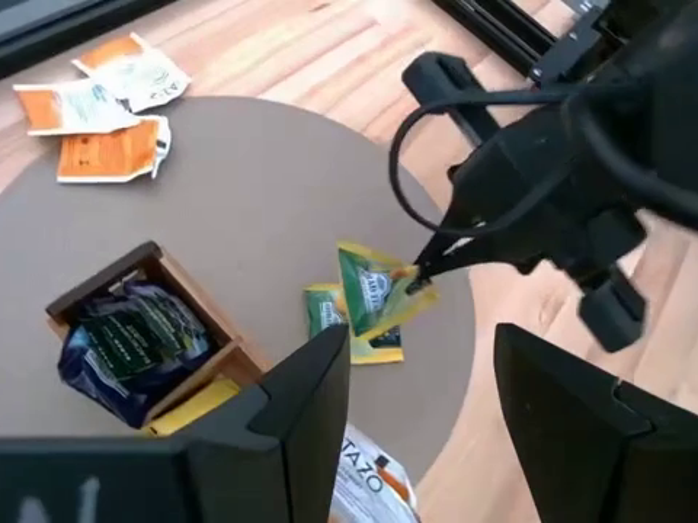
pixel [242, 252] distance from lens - 38.1 centimeters
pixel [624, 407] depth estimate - 6.3 centimeters
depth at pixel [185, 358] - 29.1 centimeters
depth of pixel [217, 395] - 30.5 centimeters
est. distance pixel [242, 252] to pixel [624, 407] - 34.2 centimeters
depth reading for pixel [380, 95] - 48.7 centimeters
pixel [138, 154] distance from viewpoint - 38.5 centimeters
